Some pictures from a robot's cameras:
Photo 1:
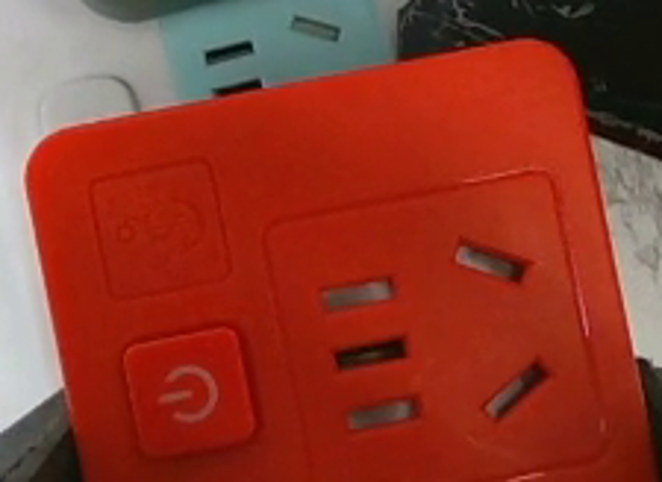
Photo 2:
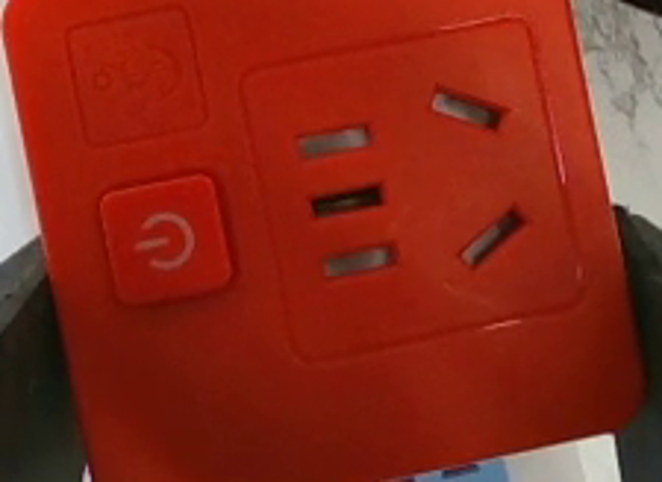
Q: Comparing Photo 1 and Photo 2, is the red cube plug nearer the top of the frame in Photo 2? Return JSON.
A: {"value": "yes"}
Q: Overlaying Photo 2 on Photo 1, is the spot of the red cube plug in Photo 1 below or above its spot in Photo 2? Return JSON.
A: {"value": "below"}
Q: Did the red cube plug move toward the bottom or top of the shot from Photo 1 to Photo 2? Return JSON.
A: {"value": "top"}
